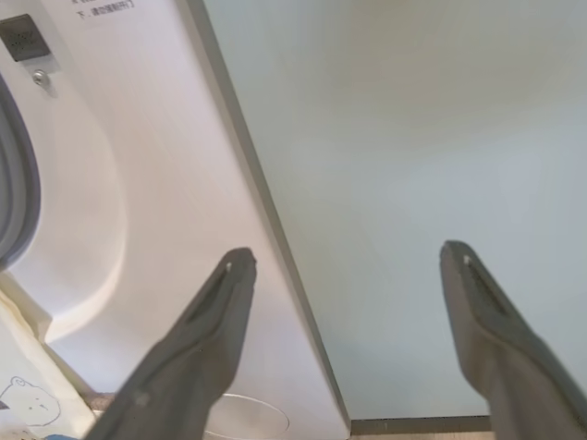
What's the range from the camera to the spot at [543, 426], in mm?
63 mm, roughly.

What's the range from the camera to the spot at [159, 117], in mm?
256 mm, roughly.

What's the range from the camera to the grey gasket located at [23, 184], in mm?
333 mm, roughly.

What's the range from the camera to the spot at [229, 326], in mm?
88 mm, roughly.

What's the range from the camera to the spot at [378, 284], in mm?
321 mm, roughly.

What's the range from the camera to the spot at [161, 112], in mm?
253 mm, roughly.

